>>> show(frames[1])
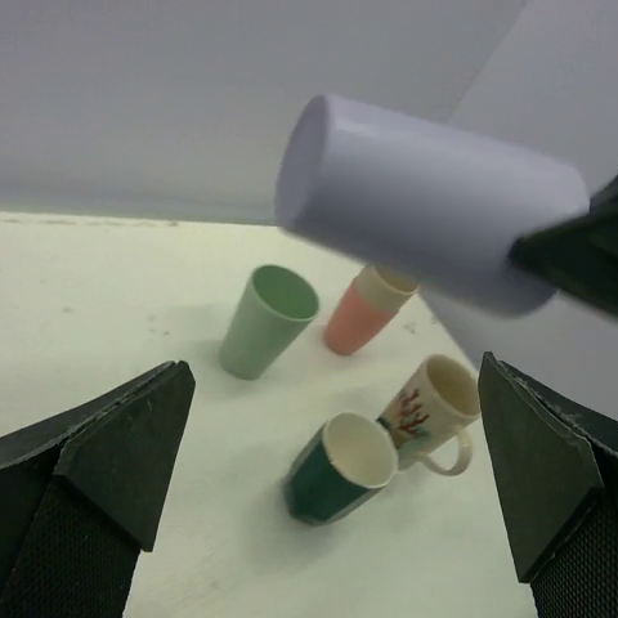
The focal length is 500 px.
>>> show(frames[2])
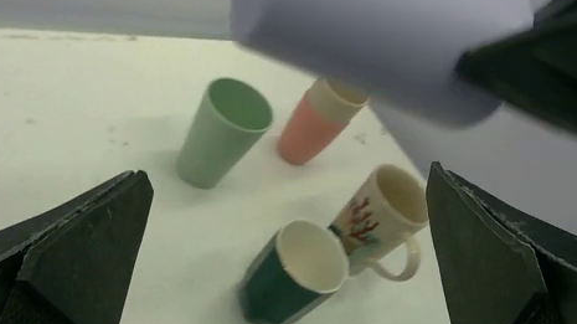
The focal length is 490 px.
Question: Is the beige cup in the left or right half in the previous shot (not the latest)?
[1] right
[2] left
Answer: [1]

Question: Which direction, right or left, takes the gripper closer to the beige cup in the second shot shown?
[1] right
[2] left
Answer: [1]

